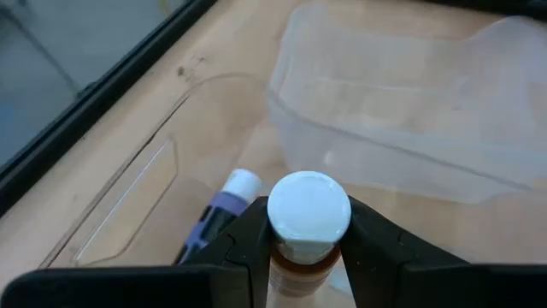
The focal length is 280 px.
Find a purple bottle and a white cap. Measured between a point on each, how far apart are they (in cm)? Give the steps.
Purple bottle: at (231, 201), depth ≈ 19.2 cm
White cap: at (308, 200), depth ≈ 8.6 cm
Offset in the image plane ≈ 4.5 cm
Depth offset = 19.2 - 8.6 = 10.6 cm
Straight-line distance = √(offset in the image plane² + depth offset²) = √(4.5² + 10.6²) = 11.5 cm
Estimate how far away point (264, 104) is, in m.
0.289
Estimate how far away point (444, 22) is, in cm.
35.0
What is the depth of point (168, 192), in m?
0.239
